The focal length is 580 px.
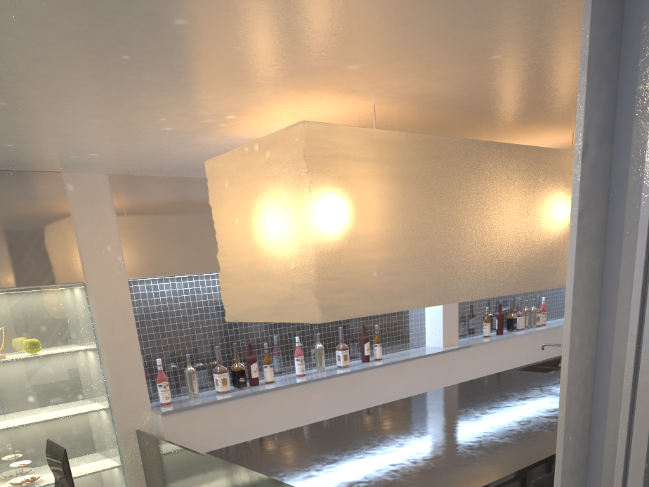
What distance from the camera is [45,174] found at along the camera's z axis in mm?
2049

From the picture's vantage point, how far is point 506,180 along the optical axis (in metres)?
1.88

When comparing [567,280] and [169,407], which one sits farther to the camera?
[169,407]

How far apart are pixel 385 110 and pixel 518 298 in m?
2.57

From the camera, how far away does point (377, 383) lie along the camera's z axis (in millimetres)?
2795

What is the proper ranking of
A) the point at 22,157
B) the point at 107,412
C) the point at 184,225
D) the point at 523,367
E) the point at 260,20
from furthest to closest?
the point at 523,367, the point at 184,225, the point at 107,412, the point at 22,157, the point at 260,20

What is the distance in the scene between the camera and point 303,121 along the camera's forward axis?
1425mm

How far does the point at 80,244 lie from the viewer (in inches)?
82.4

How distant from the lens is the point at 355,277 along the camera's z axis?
4.87ft

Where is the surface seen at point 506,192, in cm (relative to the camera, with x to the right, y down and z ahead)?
(53, -13, 188)

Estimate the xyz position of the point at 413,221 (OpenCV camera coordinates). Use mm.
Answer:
(227, -49, 1621)

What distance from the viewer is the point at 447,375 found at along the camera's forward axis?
10.3 ft

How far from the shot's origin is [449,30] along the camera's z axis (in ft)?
3.92

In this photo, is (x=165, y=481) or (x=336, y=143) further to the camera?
(x=165, y=481)

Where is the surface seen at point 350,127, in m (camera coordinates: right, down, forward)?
(0.06, -0.24, 1.51)

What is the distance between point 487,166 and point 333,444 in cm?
89

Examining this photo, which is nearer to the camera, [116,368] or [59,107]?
[59,107]

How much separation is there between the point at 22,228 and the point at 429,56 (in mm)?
1352

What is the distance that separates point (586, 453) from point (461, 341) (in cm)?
273

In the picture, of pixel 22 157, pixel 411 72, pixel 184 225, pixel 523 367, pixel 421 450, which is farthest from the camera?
pixel 523 367

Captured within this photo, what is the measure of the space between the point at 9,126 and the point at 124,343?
0.84 metres

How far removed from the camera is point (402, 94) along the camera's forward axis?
61.2 inches

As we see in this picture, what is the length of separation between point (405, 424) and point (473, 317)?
1.91 metres
